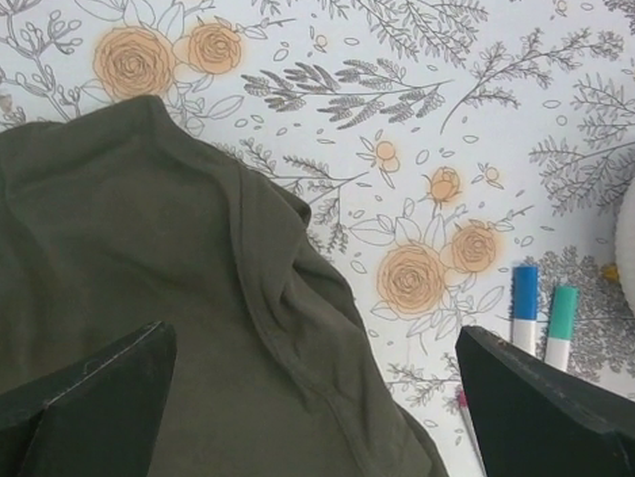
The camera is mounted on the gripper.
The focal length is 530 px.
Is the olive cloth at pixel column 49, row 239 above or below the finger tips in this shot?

above

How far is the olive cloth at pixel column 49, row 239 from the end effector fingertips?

14.8 cm

